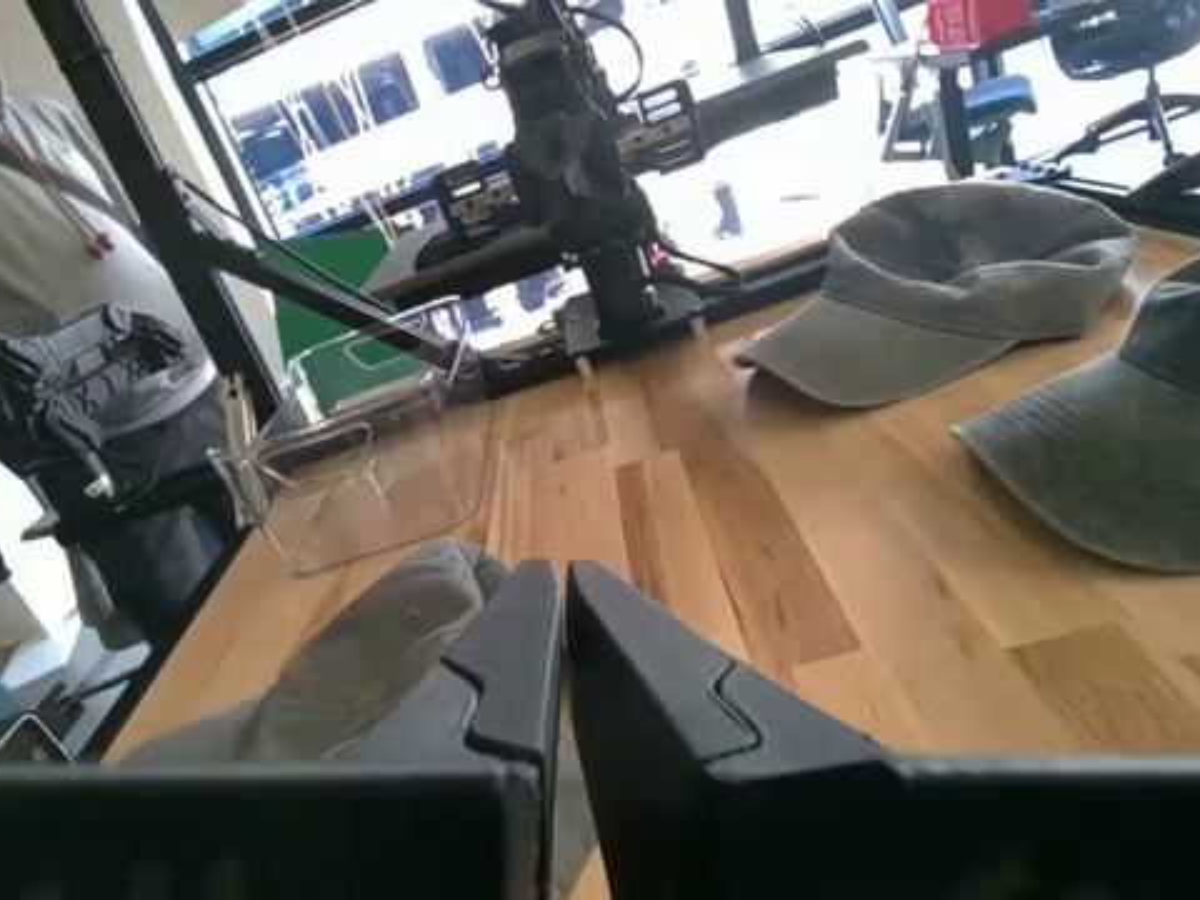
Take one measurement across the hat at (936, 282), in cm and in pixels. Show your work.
Real size ≈ 26.4 cm
Edges: (742, 353), (1116, 218)
Size in pixels = √((1116 - 742)² + (353 - 218)²) = 398 px
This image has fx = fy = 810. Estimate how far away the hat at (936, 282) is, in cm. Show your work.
Distance = focal length · real size / size in pixels = 810 · 26.4 / 398 = 53.7 cm
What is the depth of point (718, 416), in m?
0.56
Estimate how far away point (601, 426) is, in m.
0.63
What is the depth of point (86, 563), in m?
0.97
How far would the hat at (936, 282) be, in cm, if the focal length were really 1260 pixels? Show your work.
Distance = focal length · real size / size in pixels = 1260 · 26.4 / 398 = 83.6 cm
